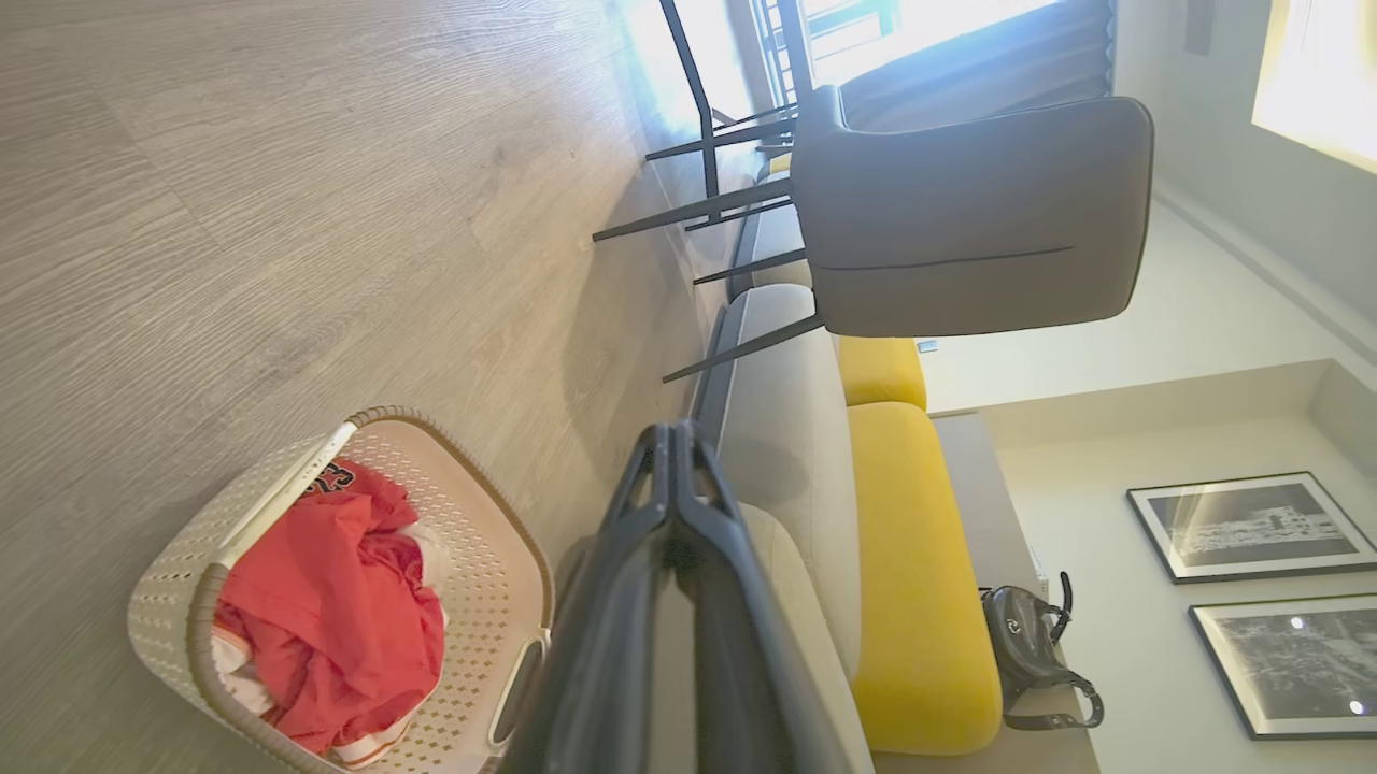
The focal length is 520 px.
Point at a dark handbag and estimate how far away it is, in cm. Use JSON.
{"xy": [1034, 656], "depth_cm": 163.0}
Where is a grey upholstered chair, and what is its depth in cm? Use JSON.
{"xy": [968, 216], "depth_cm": 87.3}
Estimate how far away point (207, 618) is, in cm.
26.6
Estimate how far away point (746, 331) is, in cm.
166.0
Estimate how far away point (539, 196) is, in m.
0.931
